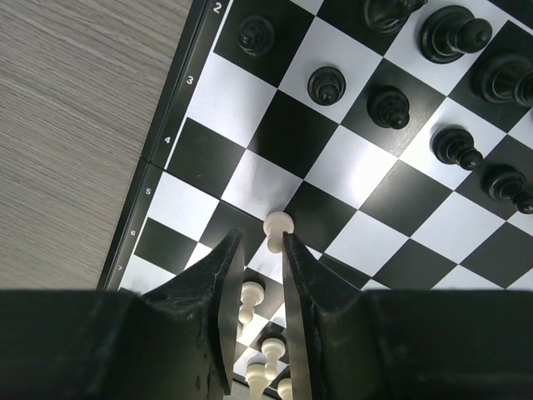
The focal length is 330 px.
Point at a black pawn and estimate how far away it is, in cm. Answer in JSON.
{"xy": [387, 106], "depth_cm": 13.1}
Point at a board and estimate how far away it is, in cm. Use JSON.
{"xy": [241, 147], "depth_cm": 15.6}
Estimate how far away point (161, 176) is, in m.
0.169
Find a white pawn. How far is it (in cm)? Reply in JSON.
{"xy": [278, 222], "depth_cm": 16.5}
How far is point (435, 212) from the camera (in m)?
0.158
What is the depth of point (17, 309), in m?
0.033
